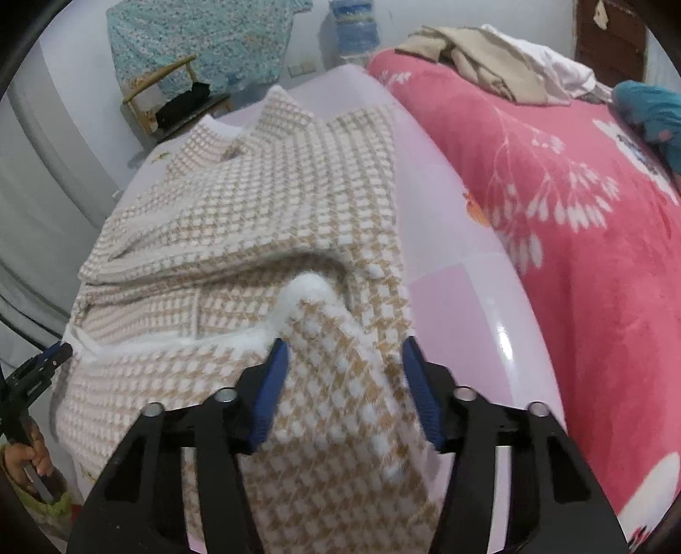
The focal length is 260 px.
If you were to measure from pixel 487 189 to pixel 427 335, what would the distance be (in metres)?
0.142

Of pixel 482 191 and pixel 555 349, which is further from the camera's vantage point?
pixel 482 191

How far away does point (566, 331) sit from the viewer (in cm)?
12.4

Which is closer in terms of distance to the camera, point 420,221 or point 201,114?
point 420,221

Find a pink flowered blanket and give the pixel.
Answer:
(575, 213)

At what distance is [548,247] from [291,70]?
165.9 cm

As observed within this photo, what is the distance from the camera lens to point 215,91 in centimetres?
107.1

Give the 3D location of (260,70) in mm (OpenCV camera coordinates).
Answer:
(-505, -1200, 1088)

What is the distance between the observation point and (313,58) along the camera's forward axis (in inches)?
44.42

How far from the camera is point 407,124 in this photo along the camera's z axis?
24.2 cm

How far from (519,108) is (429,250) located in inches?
11.73

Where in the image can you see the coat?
(256, 205)

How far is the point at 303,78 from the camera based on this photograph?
1.226 m

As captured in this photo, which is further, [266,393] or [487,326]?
[487,326]

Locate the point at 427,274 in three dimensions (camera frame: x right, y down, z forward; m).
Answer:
(0.049, -0.003, 0.159)

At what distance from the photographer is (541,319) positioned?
14.2 cm

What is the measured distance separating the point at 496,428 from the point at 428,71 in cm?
47.0

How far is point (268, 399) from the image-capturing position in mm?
76

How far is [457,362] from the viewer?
134mm
